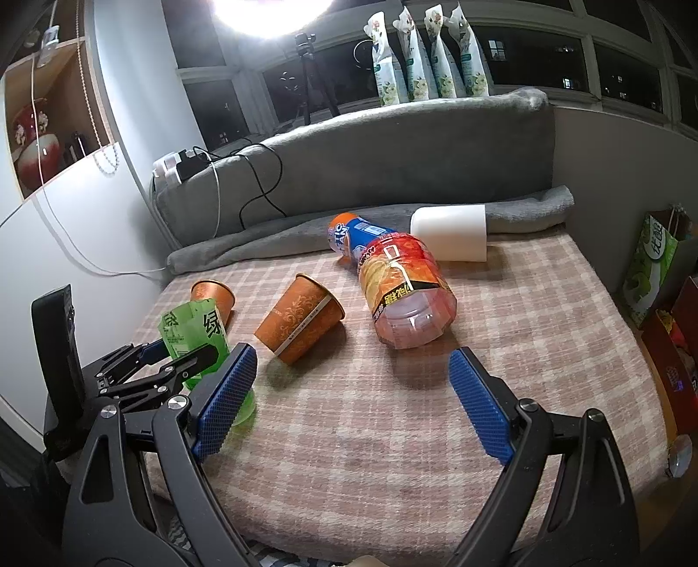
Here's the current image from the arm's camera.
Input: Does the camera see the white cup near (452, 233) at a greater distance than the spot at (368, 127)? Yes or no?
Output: No
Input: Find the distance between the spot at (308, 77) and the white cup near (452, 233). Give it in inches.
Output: Roughly 15.0 inches
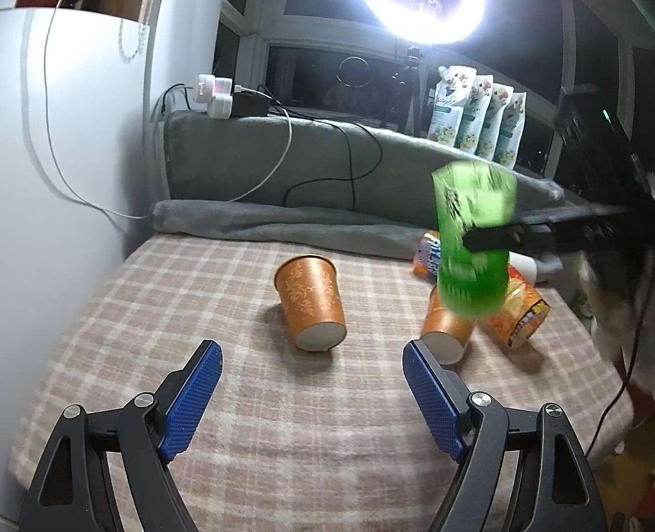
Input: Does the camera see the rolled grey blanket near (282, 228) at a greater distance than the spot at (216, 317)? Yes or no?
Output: Yes
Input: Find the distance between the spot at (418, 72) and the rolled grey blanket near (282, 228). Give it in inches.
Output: Roughly 16.4 inches
